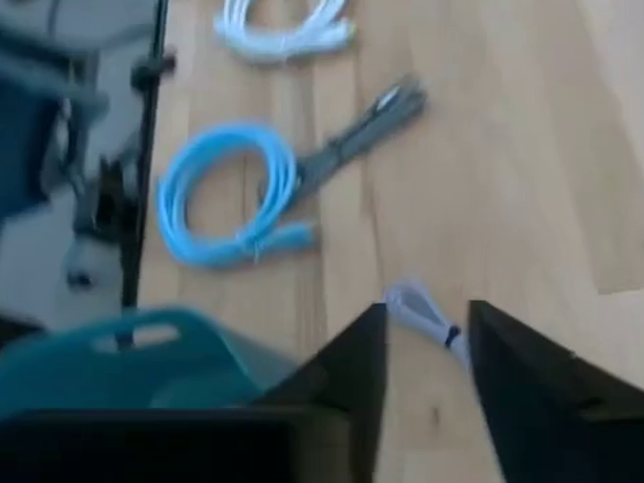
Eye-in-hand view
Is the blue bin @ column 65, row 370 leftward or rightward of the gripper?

left

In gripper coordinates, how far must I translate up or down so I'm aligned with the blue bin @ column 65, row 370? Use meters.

down 0.115 meters

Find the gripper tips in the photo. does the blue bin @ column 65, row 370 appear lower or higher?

lower

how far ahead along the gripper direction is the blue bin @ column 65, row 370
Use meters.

0.130 meters

